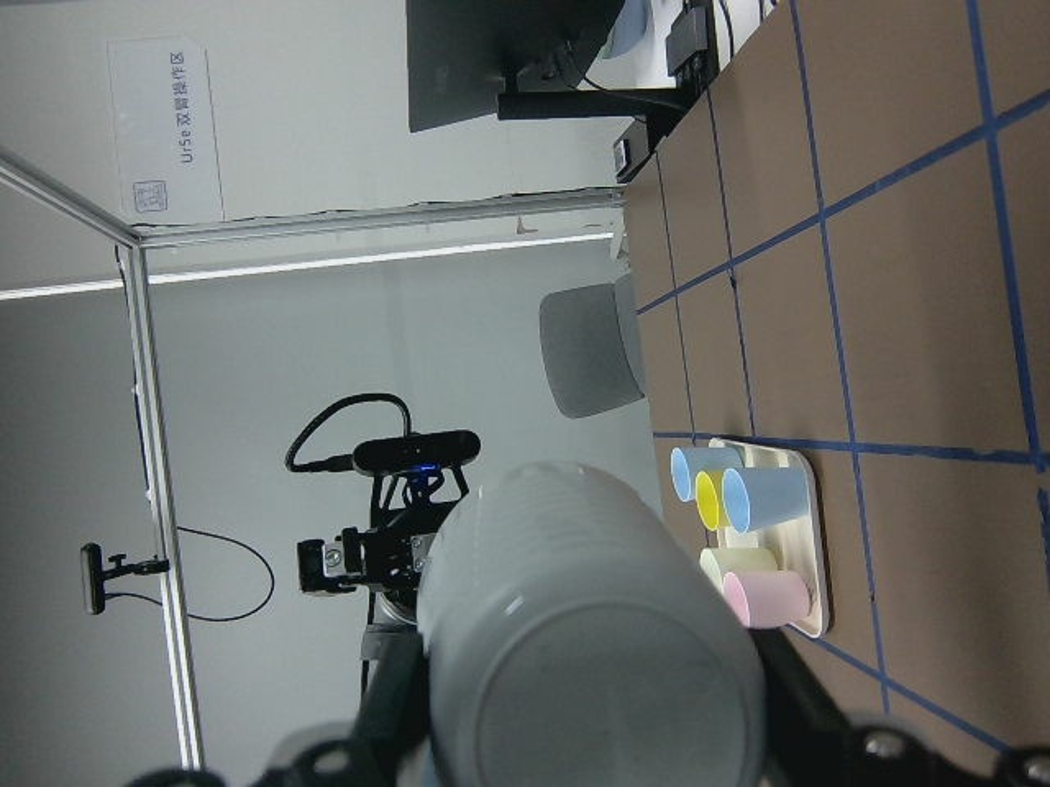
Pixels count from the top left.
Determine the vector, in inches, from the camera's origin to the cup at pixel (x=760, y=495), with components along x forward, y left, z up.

(33.5, -10.2, -4.5)

